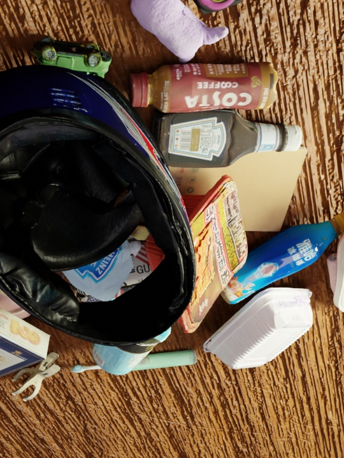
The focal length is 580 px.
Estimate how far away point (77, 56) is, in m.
0.662
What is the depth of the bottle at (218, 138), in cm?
76.5
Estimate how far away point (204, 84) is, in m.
0.682
